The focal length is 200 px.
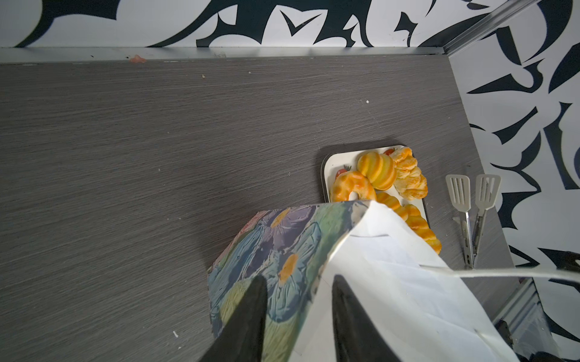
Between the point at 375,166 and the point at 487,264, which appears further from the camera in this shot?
the point at 487,264

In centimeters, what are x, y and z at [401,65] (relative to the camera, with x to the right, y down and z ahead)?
(29.3, -27.8, 54.3)

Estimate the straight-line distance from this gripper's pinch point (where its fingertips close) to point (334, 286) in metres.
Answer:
0.020

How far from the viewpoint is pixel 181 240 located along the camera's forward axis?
0.286m

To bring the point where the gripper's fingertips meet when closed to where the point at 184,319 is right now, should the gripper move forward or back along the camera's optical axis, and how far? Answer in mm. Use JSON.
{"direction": "forward", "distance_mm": 179}

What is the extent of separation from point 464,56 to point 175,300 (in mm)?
884

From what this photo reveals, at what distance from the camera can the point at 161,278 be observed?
271 mm

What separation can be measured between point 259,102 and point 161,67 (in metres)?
0.155

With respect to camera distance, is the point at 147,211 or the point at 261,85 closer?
the point at 147,211

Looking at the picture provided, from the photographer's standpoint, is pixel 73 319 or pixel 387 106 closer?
pixel 73 319

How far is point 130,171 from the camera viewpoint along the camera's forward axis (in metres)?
0.274

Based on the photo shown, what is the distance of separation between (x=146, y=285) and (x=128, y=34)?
31.9cm

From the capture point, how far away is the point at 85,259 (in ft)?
0.801

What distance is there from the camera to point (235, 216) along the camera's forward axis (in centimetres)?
32.0

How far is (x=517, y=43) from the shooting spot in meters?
0.505

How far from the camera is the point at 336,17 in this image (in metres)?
0.366

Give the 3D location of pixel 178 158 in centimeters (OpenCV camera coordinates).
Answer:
(-16.9, -2.4, 29.9)

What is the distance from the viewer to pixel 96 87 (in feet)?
0.898

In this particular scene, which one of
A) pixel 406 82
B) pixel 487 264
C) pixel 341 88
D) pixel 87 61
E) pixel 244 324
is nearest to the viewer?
pixel 244 324

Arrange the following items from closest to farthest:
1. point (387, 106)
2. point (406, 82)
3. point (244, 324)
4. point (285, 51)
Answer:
point (244, 324) < point (285, 51) < point (387, 106) < point (406, 82)

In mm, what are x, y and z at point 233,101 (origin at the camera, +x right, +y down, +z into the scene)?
(-101, -120, 346)

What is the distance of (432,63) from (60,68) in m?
0.806

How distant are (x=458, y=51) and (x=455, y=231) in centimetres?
49.4

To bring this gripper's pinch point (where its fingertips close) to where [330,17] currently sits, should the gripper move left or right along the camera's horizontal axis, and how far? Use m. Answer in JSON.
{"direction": "right", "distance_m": 0.067}

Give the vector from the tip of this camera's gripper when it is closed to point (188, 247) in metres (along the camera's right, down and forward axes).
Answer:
(-0.148, 0.045, 0.193)

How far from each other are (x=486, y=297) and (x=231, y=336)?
784 mm

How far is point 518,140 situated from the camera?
21.82 inches
